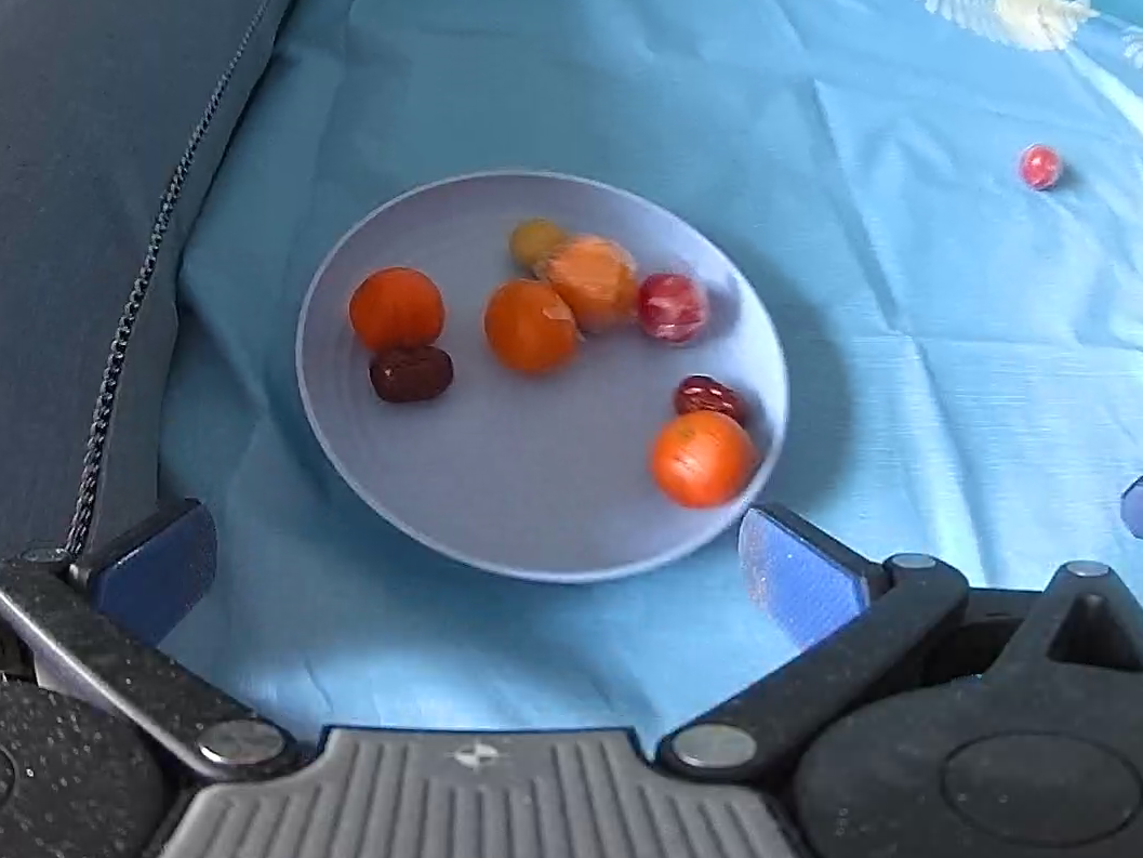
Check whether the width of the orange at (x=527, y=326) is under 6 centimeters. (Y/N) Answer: Y
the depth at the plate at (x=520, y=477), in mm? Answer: 300 millimeters
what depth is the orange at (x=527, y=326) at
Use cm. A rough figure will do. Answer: 32 centimeters
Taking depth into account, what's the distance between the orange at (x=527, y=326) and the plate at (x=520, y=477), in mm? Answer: 60 millimeters
